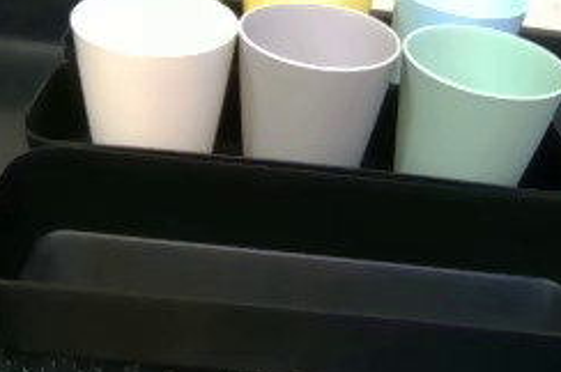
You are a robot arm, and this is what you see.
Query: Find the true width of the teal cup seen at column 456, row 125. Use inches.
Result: roughly 2.6in
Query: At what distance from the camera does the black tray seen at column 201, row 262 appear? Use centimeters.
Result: The camera is 33.1cm from the black tray seen at column 201, row 262.
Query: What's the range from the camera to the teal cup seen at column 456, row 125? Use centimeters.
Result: Its depth is about 32.3cm.
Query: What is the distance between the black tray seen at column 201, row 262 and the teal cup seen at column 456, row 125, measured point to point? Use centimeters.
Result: I'd say 12.7cm.
